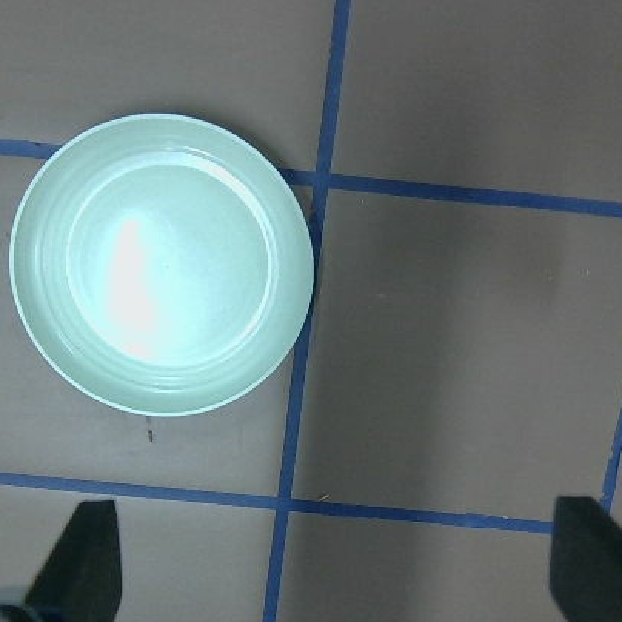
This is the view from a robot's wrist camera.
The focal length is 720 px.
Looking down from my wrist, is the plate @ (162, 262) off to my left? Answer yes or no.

Yes.

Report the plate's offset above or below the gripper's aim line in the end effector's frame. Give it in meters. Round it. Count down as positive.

-0.02

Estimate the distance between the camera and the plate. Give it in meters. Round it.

0.48

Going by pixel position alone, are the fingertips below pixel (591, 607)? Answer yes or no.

No.

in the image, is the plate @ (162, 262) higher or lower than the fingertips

Higher.

